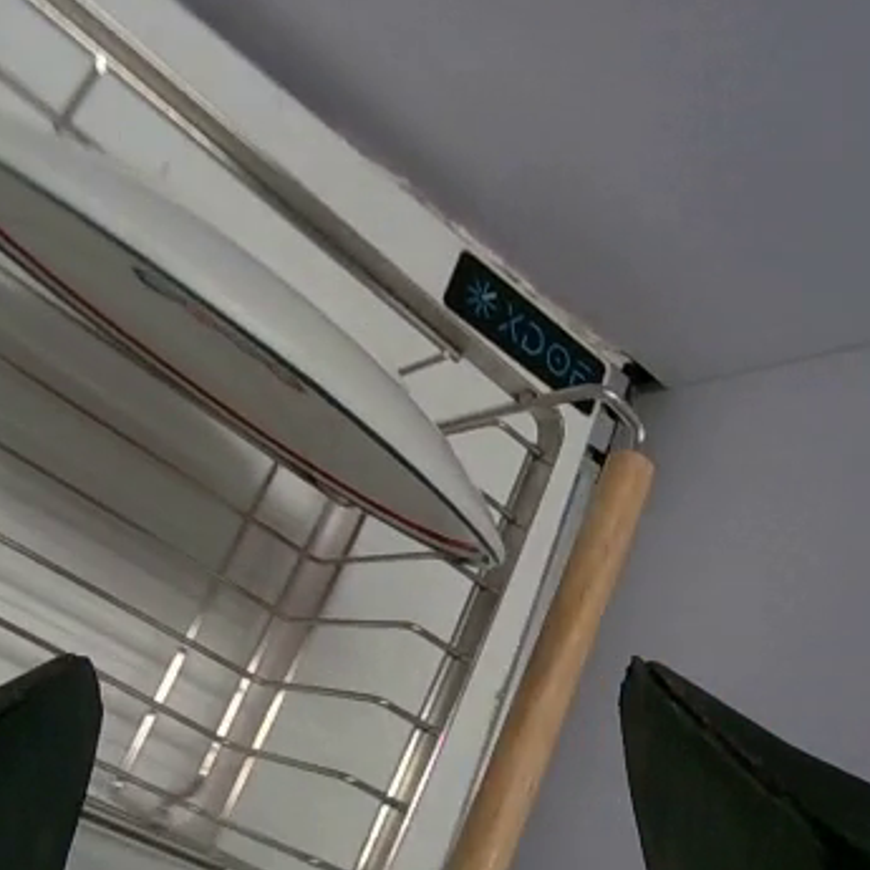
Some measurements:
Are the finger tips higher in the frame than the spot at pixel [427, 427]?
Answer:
no
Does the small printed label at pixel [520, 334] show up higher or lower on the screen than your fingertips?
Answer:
higher
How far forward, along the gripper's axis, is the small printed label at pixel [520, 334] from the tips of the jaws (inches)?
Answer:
13.1
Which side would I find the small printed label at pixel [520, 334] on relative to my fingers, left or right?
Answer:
right
